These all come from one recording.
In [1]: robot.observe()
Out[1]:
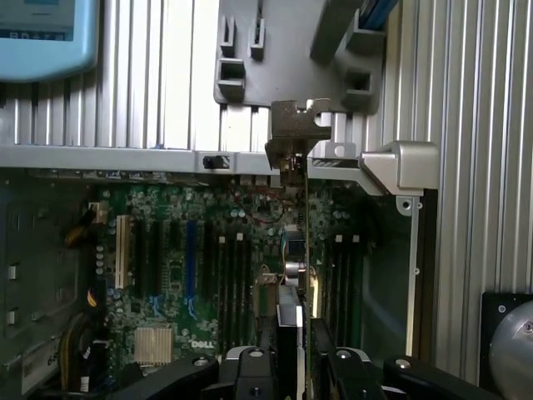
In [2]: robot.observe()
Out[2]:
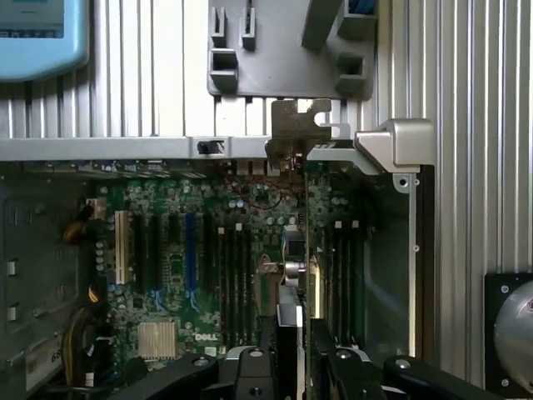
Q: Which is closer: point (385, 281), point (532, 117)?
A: point (385, 281)
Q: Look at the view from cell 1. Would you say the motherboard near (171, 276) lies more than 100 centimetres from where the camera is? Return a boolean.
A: false
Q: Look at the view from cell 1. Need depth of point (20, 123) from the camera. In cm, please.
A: 40.9
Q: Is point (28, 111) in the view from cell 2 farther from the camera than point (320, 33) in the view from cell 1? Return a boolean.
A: true
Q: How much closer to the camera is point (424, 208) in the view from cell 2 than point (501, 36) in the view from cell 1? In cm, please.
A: 17.0
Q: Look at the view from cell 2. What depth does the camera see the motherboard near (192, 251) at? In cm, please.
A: 39.3
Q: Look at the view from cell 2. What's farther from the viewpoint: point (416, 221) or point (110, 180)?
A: point (110, 180)
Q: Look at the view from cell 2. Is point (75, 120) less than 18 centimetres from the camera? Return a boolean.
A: false
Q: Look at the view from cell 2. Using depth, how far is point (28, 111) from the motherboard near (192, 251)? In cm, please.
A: 27.7
